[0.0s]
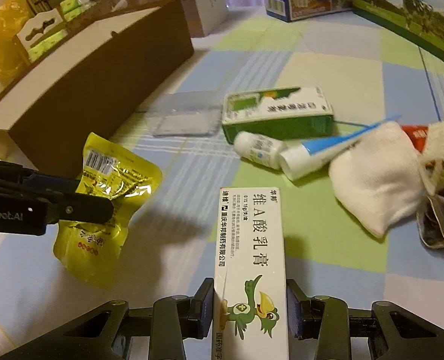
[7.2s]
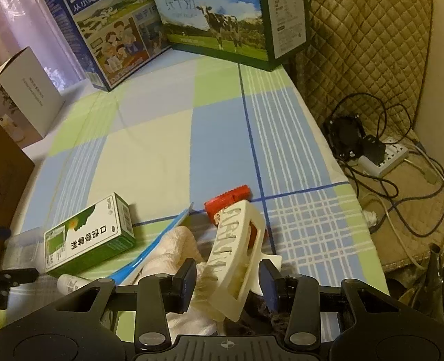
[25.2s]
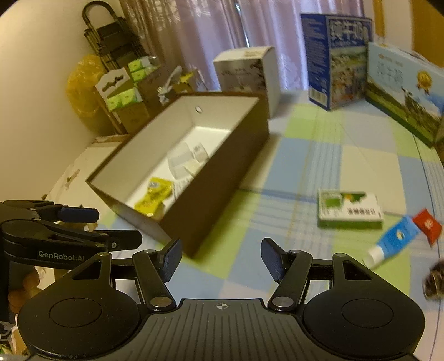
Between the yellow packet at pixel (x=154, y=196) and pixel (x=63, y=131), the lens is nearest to the yellow packet at pixel (x=154, y=196).
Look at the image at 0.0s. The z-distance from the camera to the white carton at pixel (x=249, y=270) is 13 centimetres.
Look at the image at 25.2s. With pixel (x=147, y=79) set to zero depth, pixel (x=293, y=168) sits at -67 centimetres.
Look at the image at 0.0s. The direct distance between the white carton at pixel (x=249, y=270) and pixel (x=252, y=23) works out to 56 centimetres.
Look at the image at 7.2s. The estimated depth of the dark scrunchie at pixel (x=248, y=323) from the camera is 16 centimetres.
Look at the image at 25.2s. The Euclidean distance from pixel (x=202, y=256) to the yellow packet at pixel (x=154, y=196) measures 17 centimetres.
